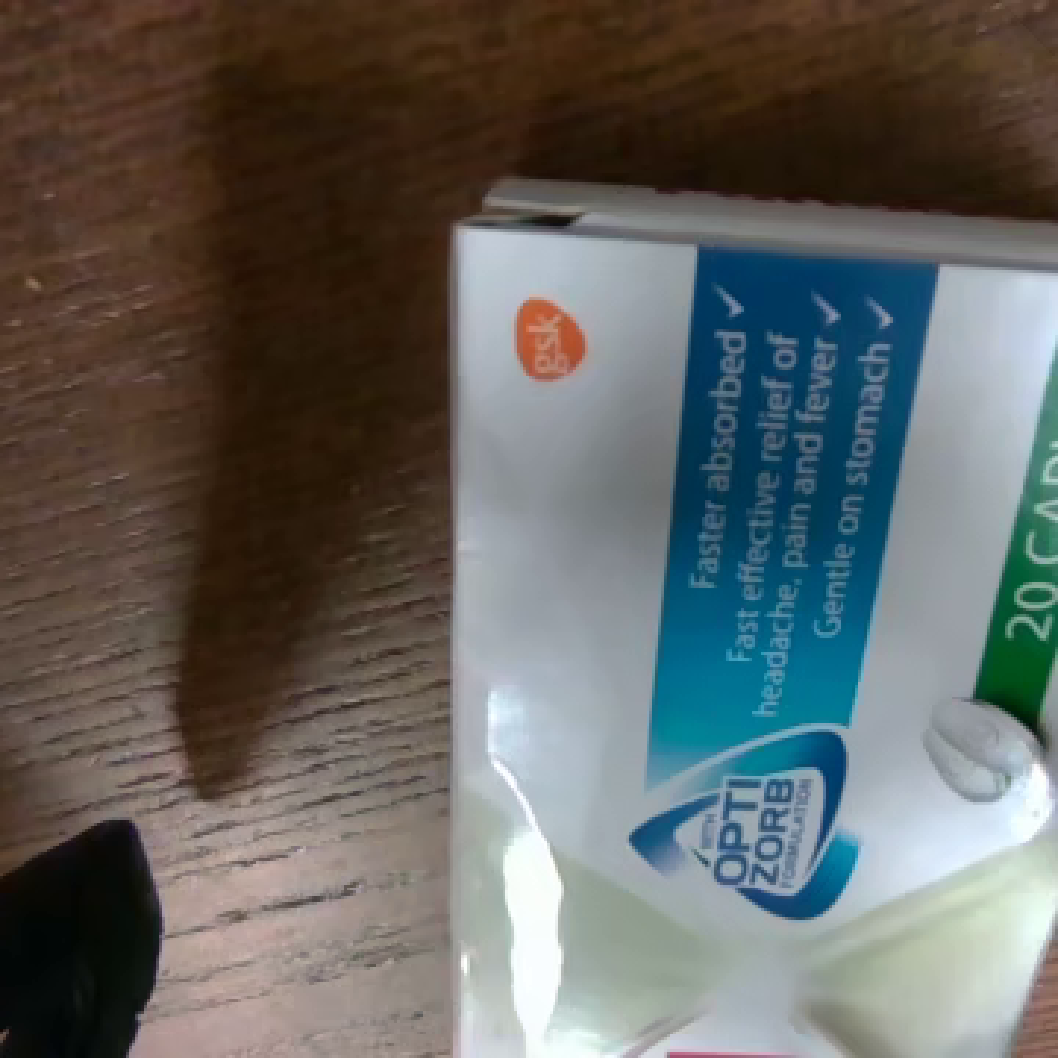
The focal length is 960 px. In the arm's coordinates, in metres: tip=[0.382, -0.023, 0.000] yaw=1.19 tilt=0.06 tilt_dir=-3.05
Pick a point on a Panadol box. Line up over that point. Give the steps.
Panadol box: at (841, 424)
Where the gripper would land: (614, 869)
Error right in the picture ≈ 0.014 m
Error up in the picture ≈ 0.050 m
Picture right, in the arm's axes = (cos(yaw), sin(yaw)) = (cos(1.19), sin(1.19)) = (0.372, 0.928)
Picture up, in the arm's axes = (-sin(yaw), cos(yaw)) = (-0.928, 0.372)
Move = error right * picture right + error up * picture up = 0.014 * (0.372, 0.928) + 0.050 * (-0.928, 0.372) = (-0.041, 0.032) m
Target = tip + move = (0.382, -0.023) + (-0.041, 0.032) = (0.341, 0.009) m
Length of the move = sqrt((-0.041)^2 + 0.032^2) = 0.052 m
Lined up before the move (within 0.02 m)? 0.052 >= 0.02, so no
